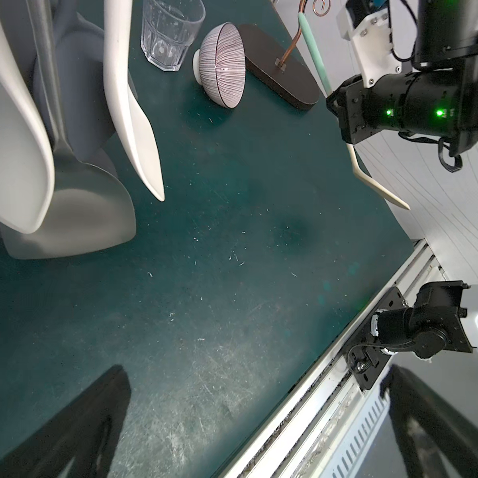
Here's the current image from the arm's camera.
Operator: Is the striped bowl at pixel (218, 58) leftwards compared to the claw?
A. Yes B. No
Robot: A
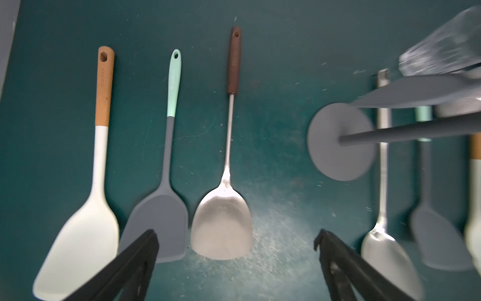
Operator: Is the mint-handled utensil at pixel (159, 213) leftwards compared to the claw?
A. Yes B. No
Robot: A
